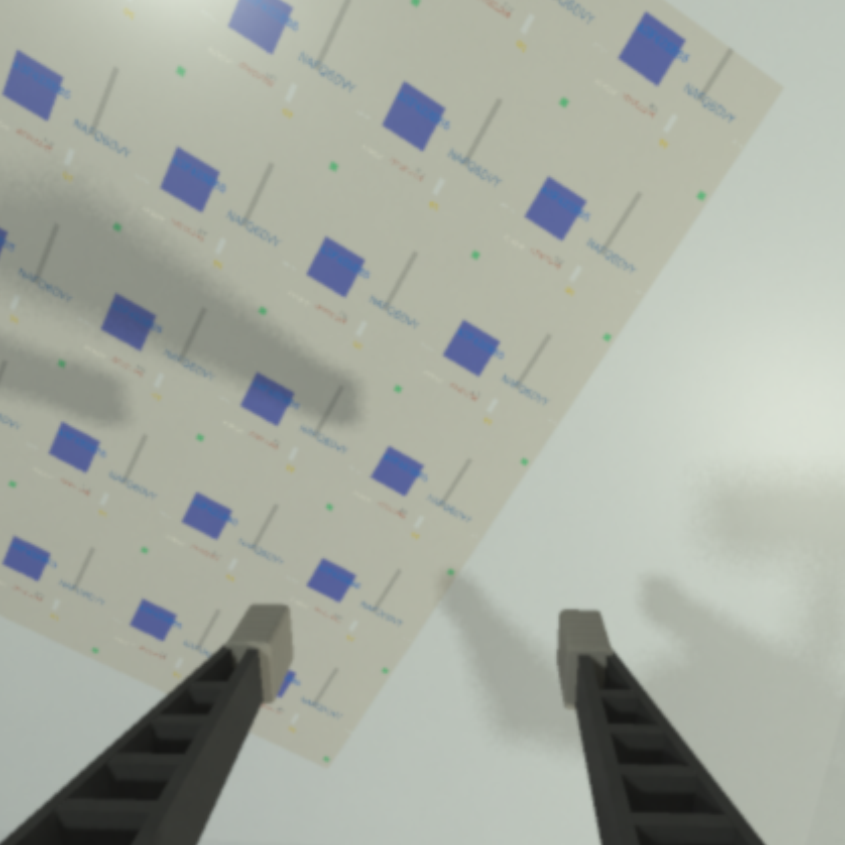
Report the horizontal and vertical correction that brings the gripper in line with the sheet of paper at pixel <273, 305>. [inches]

Left: 2.2in and up: 2.6in

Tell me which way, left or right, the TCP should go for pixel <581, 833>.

Right

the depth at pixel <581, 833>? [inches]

Roughly 12.4in

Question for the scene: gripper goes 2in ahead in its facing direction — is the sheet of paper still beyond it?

Yes

